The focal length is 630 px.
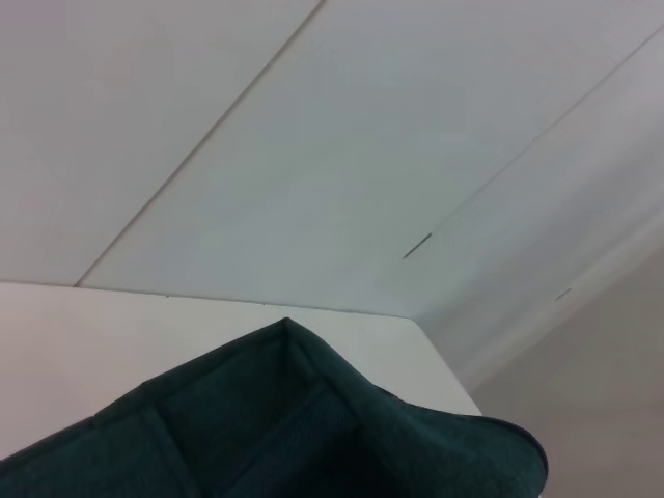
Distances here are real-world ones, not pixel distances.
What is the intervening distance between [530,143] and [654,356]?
41.24 inches

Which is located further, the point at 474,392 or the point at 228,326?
the point at 474,392

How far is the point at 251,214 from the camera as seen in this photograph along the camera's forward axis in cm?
49.6

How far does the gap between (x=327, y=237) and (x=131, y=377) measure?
0.750ft

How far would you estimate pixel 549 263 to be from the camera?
108.7cm

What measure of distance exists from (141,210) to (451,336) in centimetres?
82.6

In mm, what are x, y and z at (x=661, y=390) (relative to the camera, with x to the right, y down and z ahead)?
(770, 319, 1464)

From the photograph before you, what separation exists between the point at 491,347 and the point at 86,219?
113.6cm

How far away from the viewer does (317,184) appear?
510 millimetres

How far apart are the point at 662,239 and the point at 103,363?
1.339 m

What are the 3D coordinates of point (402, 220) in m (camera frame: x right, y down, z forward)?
(0.079, -0.032, 0.650)

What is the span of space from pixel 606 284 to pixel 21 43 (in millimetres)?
1456

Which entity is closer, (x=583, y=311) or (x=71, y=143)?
(x=71, y=143)

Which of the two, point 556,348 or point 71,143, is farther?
point 556,348

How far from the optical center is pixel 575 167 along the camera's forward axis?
0.788 metres

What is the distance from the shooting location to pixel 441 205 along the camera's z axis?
67.0 cm

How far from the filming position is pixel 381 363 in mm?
752

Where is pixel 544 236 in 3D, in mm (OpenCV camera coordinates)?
(326, -23, 947)

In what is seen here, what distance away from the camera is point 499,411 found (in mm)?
1622

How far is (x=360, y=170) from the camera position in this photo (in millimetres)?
527

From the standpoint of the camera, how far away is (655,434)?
1.460m

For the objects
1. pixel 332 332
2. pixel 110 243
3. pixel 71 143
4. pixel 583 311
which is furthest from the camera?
pixel 583 311

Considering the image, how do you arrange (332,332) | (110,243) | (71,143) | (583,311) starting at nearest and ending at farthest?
(71,143)
(110,243)
(332,332)
(583,311)
